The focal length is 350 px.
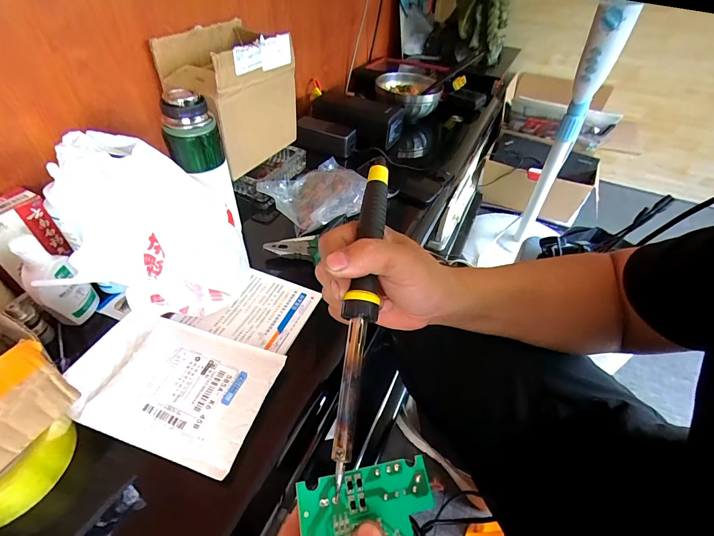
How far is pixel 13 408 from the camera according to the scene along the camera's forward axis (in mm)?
262

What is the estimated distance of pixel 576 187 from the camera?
43.64 inches

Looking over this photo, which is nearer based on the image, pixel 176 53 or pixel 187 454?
pixel 187 454

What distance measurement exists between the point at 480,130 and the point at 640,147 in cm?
71.0

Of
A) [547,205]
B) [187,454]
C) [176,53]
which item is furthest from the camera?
[547,205]

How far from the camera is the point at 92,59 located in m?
0.44

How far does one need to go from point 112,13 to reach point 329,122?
0.41m

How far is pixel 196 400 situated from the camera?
34.5 cm

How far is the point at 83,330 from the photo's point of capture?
1.426 feet

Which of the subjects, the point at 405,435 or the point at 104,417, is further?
the point at 405,435

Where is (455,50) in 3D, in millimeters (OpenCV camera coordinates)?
(289, -637, 1017)

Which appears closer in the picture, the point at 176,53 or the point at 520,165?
the point at 176,53

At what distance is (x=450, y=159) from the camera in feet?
3.61

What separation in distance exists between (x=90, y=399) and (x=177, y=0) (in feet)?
1.86

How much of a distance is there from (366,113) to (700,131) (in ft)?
4.20

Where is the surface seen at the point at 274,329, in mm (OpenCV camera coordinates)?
(-102, 76, 429)

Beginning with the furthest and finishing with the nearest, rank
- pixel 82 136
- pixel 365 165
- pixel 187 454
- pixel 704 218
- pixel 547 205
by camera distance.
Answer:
1. pixel 704 218
2. pixel 547 205
3. pixel 365 165
4. pixel 82 136
5. pixel 187 454

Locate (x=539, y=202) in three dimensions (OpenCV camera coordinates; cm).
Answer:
(53.9, -19.3, 102.2)

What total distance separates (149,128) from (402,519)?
59.4 cm

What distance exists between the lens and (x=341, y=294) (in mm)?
233

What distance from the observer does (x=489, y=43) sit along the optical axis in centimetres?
99.5

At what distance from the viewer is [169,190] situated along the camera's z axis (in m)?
0.38
